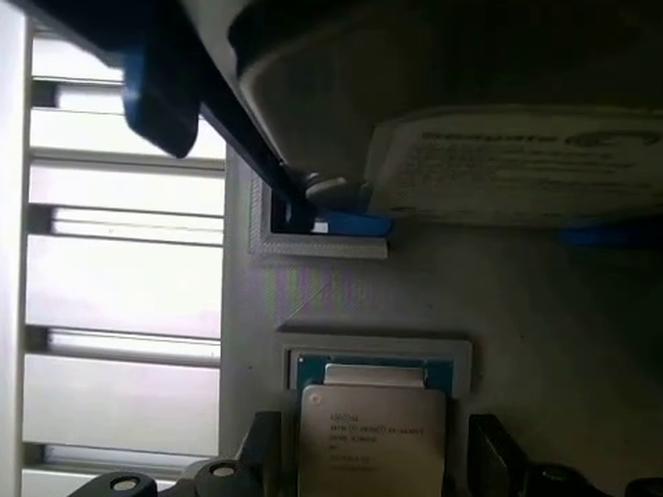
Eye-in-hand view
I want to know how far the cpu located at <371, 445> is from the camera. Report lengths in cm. 15.3cm or so.
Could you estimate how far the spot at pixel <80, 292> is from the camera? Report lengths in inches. About 6.9in.
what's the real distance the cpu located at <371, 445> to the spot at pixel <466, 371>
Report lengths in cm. That's roughly 3.5cm.
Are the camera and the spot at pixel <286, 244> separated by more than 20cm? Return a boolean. false
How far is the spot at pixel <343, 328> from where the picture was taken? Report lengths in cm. 16.5cm, roughly.
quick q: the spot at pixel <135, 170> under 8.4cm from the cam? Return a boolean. false
